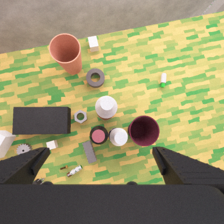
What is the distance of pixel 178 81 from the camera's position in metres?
0.512

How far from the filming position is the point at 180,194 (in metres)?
0.047

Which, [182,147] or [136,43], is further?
[136,43]

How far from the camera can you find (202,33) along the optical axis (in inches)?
21.22

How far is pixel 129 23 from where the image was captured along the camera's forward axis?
2.466 feet

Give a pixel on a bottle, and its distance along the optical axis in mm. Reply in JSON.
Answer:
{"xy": [98, 135], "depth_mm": 324}

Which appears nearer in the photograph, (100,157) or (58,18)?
(100,157)

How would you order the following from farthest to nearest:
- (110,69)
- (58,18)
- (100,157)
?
(58,18) > (110,69) > (100,157)

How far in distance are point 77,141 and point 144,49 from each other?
0.399 m

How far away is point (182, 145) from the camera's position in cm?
48.7

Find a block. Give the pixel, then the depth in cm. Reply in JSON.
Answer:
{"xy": [89, 152], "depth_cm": 43.2}

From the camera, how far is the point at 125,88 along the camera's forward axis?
0.496 metres

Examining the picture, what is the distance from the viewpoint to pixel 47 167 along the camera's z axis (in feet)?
1.474

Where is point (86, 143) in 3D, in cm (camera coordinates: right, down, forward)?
(-8.0, 9.7, 43.4)

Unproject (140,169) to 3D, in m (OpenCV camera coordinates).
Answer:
(0.093, 0.191, 0.468)

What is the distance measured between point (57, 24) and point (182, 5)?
0.611m

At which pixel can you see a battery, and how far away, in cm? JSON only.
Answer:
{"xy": [74, 171], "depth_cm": 44.0}

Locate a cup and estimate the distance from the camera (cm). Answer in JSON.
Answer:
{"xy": [144, 130], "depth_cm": 48.0}

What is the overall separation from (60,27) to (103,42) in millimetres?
294

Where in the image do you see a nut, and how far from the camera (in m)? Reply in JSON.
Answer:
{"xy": [76, 116], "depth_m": 0.456}

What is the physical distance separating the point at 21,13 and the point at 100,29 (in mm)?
352

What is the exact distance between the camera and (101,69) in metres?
0.498
